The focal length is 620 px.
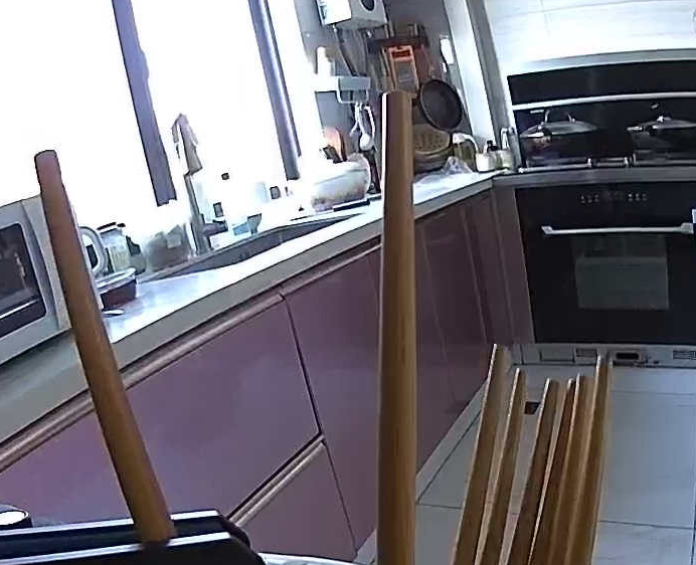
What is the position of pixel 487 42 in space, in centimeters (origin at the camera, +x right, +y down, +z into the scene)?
(59.0, -111.4, 260.7)

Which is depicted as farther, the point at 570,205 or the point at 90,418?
the point at 570,205

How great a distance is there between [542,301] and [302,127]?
112.8cm

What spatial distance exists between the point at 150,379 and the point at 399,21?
234.6 cm

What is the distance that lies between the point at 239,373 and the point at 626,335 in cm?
165.2

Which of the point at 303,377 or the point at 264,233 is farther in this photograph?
the point at 264,233

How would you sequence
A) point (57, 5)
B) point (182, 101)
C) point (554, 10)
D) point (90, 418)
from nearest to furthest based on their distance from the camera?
point (90, 418) < point (57, 5) < point (182, 101) < point (554, 10)

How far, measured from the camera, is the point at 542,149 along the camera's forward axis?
7.488ft

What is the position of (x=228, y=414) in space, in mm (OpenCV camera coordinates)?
(-200, 214, 1000)

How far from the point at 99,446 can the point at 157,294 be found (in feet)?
1.38

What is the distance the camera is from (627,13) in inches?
89.62

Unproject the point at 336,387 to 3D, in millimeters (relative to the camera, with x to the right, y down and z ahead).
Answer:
(-24, 220, 1286)

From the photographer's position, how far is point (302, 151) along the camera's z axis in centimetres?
239.3

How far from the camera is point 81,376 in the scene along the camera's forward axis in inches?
30.34

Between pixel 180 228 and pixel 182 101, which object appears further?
pixel 182 101

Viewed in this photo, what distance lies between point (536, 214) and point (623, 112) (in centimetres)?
57.2

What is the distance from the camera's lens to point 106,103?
1.65m

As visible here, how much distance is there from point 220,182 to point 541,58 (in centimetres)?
159.2

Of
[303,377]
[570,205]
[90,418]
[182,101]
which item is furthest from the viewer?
[570,205]

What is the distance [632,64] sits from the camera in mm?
2218

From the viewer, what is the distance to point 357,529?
129.1 cm

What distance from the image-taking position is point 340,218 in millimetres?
1762

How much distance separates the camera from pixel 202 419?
3.104ft
